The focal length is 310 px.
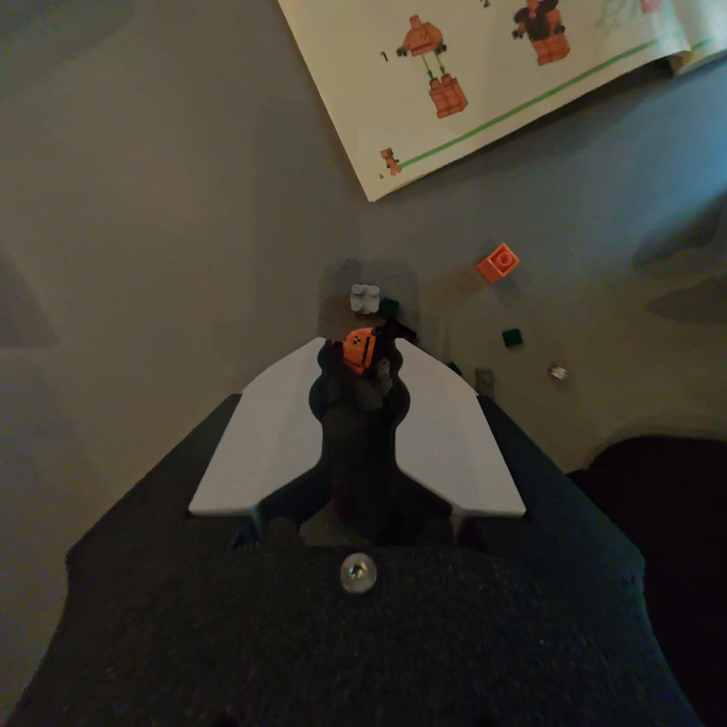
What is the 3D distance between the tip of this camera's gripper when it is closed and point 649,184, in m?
0.183

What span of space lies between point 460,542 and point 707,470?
16.8 cm

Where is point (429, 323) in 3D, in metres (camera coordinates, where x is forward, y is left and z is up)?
(0.153, -0.033, 0.020)

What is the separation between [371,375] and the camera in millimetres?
147

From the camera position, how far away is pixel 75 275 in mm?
136

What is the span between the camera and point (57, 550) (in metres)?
0.131

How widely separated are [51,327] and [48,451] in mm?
54

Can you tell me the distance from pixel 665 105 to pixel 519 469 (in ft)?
0.772

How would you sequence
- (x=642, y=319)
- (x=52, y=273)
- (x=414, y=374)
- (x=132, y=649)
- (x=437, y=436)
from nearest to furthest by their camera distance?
(x=132, y=649), (x=437, y=436), (x=414, y=374), (x=52, y=273), (x=642, y=319)

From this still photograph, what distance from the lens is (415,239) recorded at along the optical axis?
0.154 m

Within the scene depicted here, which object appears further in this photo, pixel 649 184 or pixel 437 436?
pixel 649 184

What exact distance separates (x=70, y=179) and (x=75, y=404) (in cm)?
10.2

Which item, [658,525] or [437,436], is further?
[658,525]

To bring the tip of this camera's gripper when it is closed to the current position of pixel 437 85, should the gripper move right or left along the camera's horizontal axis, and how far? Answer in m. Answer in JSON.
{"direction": "right", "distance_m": 0.037}

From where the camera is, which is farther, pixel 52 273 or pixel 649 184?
pixel 649 184

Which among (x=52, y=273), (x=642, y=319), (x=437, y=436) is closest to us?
(x=437, y=436)

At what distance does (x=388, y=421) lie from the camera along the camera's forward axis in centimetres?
14.3

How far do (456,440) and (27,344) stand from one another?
18.1 cm

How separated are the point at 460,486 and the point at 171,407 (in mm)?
130

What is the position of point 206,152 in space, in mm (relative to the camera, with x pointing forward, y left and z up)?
(144, 74, 100)

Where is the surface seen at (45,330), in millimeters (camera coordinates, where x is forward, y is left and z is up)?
(134, 140, 14)

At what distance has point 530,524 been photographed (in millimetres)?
60

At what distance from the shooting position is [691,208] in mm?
169

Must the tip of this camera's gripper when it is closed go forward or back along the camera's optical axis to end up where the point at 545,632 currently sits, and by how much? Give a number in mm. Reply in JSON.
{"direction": "back", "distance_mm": 101}

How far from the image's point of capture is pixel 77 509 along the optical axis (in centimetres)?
13.3

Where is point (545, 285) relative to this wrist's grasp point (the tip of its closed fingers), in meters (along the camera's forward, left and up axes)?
(0.016, -0.096, 0.032)

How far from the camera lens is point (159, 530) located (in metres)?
0.058
